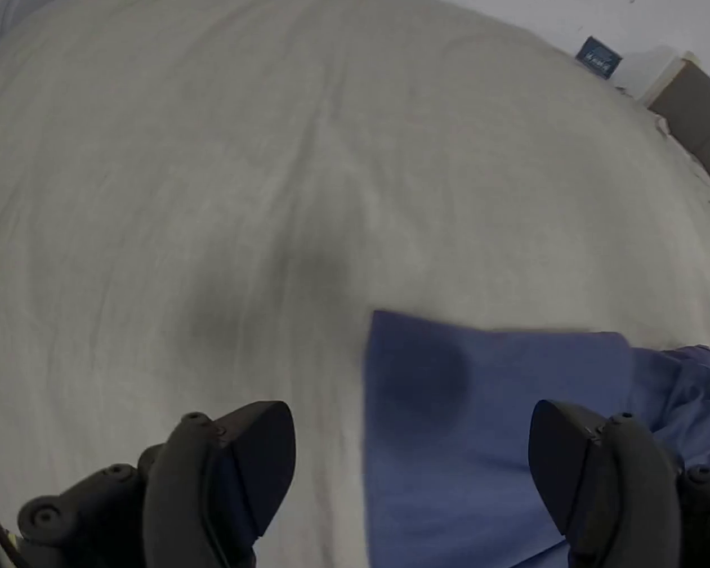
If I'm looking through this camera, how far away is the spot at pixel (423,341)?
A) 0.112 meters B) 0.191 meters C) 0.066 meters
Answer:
B) 0.191 meters
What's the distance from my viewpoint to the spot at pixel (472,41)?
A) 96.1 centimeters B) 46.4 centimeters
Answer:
B) 46.4 centimeters
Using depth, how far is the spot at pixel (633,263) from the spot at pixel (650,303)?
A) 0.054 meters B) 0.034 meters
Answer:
A) 0.054 meters
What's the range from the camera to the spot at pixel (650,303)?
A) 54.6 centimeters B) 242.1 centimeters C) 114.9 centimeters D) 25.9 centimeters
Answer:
D) 25.9 centimeters
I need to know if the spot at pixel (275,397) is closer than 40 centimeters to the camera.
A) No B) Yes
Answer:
B) Yes
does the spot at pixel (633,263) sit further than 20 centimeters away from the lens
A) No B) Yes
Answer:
B) Yes
